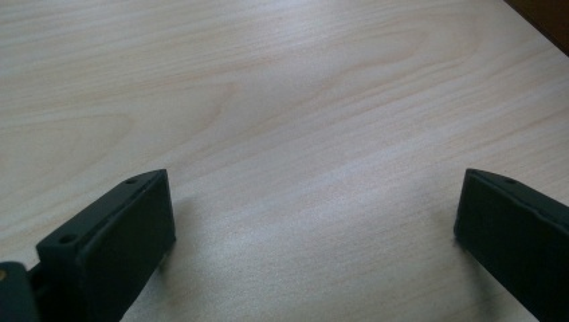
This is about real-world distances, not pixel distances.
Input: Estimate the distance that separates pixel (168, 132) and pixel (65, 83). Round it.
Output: about 6cm
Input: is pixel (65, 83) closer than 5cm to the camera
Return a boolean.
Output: false
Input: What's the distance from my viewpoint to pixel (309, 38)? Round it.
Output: about 14cm
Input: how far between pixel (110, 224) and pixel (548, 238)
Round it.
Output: about 9cm
